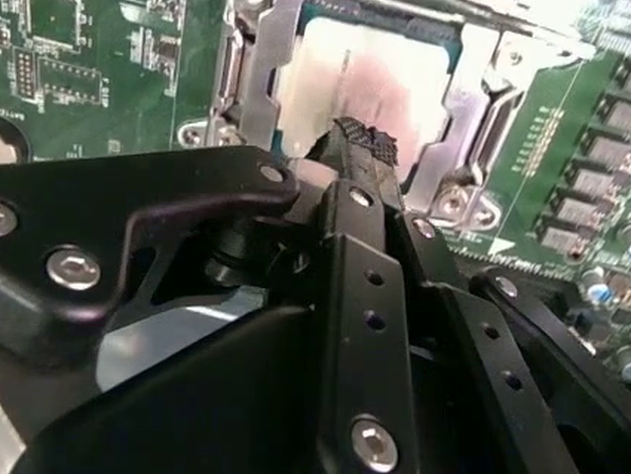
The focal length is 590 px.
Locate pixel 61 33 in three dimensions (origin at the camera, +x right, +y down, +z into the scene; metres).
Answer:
(-0.074, -0.059, 0.167)

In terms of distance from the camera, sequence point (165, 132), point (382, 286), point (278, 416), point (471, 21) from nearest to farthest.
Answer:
point (278, 416), point (382, 286), point (471, 21), point (165, 132)

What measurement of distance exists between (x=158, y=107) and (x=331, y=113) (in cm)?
5.5

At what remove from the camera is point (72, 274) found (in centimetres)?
6.9

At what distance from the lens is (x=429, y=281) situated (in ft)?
0.352

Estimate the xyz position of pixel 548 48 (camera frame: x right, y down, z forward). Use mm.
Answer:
(60, -49, 148)

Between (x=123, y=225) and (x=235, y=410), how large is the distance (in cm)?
2.9

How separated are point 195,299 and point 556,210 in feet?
0.372

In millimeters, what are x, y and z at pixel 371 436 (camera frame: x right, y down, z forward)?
(6, 21, 65)

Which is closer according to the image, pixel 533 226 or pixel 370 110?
pixel 370 110

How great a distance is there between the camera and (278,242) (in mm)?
110

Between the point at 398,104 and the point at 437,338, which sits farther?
the point at 398,104

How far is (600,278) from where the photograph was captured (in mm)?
185

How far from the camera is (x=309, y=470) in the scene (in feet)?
0.206

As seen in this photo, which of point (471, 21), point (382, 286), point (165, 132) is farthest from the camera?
point (165, 132)

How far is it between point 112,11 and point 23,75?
0.039 m

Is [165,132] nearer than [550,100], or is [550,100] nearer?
[550,100]

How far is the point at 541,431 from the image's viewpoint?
0.078 metres

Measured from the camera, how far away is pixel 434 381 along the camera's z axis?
3.54 inches

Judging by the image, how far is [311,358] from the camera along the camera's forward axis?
0.078 metres

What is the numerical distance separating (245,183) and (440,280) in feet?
0.131

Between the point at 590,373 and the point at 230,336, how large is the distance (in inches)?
2.54

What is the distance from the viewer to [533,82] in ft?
0.510
